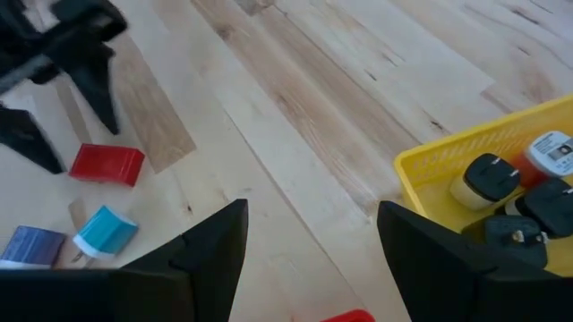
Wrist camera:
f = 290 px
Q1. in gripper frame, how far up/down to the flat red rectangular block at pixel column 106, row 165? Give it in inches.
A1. down 1.6

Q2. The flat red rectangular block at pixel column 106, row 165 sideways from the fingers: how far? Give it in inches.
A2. left 7.1

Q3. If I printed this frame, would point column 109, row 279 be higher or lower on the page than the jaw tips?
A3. lower

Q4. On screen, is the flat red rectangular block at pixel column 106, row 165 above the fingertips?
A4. yes

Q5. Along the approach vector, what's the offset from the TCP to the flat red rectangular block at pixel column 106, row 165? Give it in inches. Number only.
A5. 6.2

